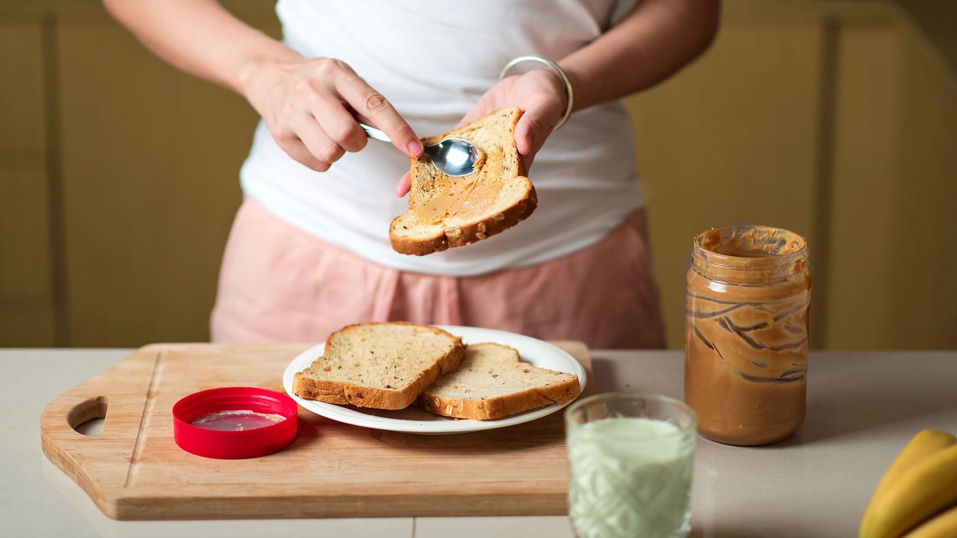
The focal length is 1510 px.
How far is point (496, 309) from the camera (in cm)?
126.1
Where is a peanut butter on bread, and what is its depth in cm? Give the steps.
Location: (467, 194)
Endpoints: (398, 252), (521, 116)
Size in the image = √((521 - 398)² + (252 - 116)²) = 183 px
Real size ≈ 13.1 cm
Depth = focal length · real size / size in the image = 1510 · 13.1 / 183 = 108.1 cm
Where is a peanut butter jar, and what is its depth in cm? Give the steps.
Location: (747, 333)
Endpoints: (744, 444), (749, 226)
Size in the image = √((749 - 744)² + (444 - 226)²) = 218 px
Real size ≈ 14.4 cm
Depth = focal length · real size / size in the image = 1510 · 14.4 / 218 = 99.7 cm
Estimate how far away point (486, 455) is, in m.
0.994
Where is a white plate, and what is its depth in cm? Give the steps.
Location: (434, 420)
Endpoints: (302, 406), (584, 368)
Size in the image = √((584 - 302)² + (406 - 368)²) = 285 px
Real size ≈ 19.5 cm
Depth = focal length · real size / size in the image = 1510 · 19.5 / 285 = 103.3 cm
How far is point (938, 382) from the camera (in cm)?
113.8
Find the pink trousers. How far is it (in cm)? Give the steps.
Location: (363, 290)
Endpoints: (222, 282), (654, 297)
Size in the image = √((654 - 222)² + (297 - 282)²) = 432 px
Real size ≈ 36.7 cm
Depth = focal length · real size / size in the image = 1510 · 36.7 / 432 = 128.3 cm
